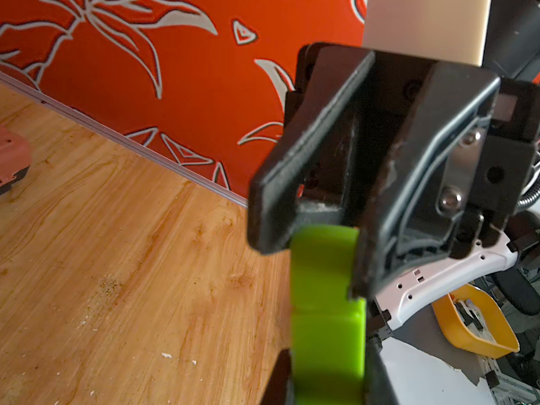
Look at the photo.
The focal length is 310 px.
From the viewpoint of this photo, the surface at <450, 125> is 91 mm away.
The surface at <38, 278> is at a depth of 416 mm.
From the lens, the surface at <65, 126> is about 578 mm away.
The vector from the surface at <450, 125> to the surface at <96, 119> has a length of 726 mm.
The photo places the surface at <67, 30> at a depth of 602 mm.
